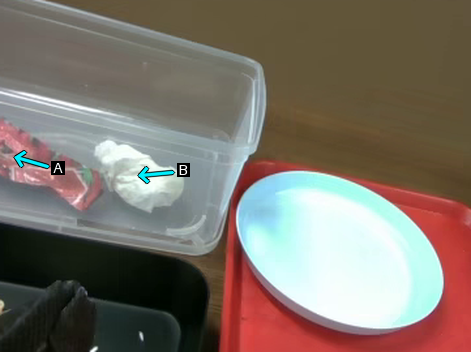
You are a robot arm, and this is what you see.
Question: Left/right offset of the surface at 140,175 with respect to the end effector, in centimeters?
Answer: left 11

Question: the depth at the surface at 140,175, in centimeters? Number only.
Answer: 30

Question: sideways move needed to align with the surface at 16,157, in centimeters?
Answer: left 19

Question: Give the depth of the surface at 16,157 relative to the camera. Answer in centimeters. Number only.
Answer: 29

